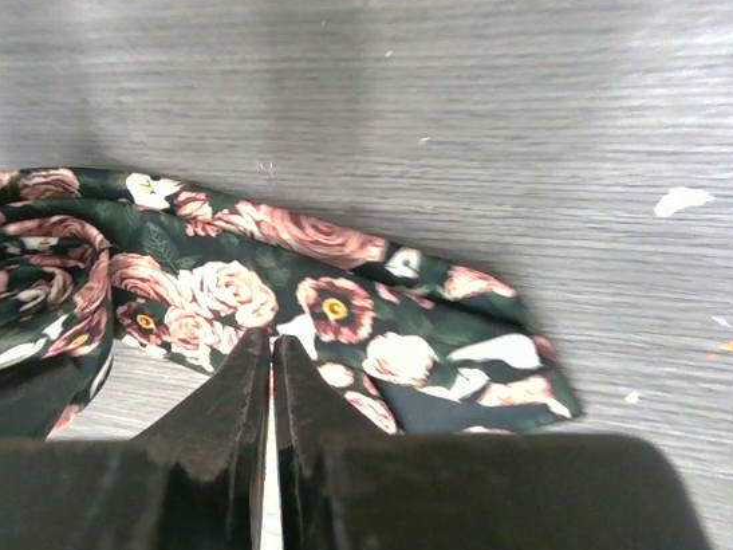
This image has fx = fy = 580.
What depth would a depth sensor at the camera report for pixel (x=62, y=384)? A rough figure will do.
Maybe 17 cm.
What's the distance to pixel (x=460, y=315) from the camera position? A rough figure will do.
That's 17 cm.
Camera distance of pixel (x=315, y=171)? A rough figure will do.
16 cm from the camera.
Estimate how far from the lens pixel (x=223, y=125) is. A rough figure will do.
Looks like 16 cm.
